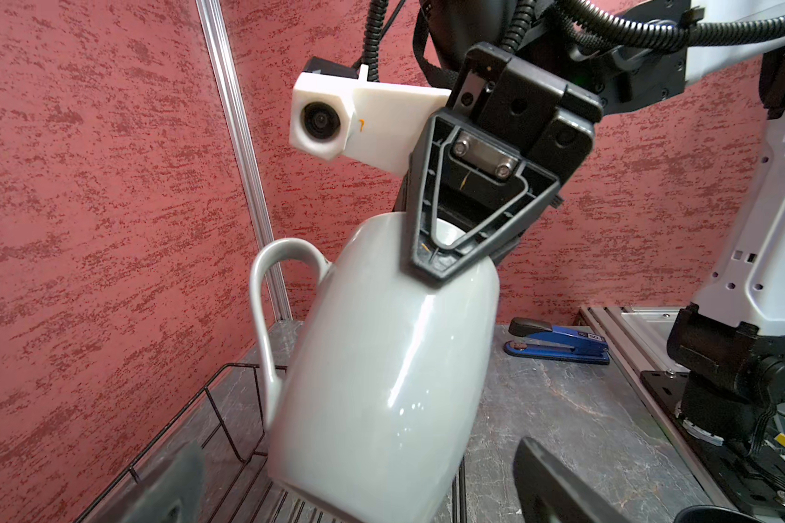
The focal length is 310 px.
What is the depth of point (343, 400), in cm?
9.5
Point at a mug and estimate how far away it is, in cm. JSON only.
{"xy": [372, 406], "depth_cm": 9.3}
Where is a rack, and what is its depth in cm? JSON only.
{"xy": [260, 522], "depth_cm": 37.0}
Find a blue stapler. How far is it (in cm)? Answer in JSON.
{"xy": [586, 348], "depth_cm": 52.6}
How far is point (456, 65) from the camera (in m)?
0.203
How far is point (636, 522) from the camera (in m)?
0.317
